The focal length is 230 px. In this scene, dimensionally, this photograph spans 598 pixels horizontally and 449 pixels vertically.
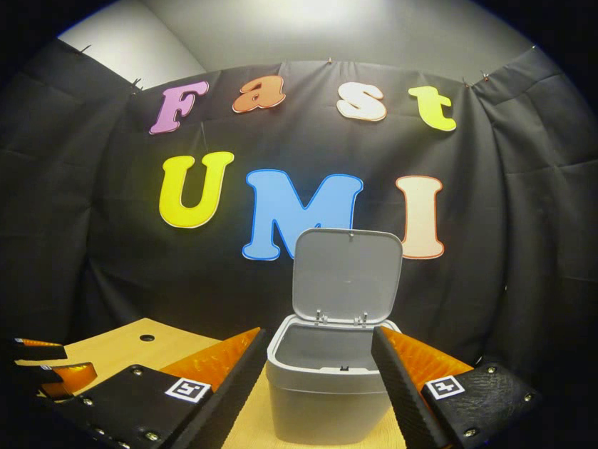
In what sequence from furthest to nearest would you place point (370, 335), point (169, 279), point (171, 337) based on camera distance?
1. point (169, 279)
2. point (171, 337)
3. point (370, 335)

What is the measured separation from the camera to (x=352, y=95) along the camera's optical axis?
71.7 centimetres

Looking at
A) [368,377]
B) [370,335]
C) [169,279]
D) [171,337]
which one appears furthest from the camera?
[169,279]

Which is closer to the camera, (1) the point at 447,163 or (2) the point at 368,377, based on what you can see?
(2) the point at 368,377

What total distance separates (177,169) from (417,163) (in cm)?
82.5

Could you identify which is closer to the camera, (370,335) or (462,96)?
(370,335)

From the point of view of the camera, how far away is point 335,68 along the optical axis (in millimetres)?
746

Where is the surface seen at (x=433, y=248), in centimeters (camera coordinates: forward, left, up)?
(60.9, -41.7, -8.2)

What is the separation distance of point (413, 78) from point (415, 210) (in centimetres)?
73.3

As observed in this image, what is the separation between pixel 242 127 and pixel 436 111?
2.453 feet

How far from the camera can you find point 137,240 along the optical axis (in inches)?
27.13

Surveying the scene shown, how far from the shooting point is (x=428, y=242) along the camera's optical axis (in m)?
0.61

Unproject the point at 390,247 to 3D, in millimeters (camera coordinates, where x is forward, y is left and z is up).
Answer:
(376, -161, -45)

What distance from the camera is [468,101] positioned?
0.66 meters

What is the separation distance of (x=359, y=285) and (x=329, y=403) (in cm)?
24.3

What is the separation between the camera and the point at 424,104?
0.68 m

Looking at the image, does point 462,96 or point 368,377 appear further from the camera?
point 462,96

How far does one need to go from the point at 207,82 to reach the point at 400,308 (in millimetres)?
1248

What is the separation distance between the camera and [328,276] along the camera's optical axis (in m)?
0.39

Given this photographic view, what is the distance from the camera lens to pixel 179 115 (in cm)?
72.6

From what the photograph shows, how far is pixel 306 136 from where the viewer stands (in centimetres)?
69.5

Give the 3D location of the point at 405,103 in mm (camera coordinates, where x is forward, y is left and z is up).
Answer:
(698, -400, 553)

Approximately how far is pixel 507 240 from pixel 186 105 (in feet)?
4.48
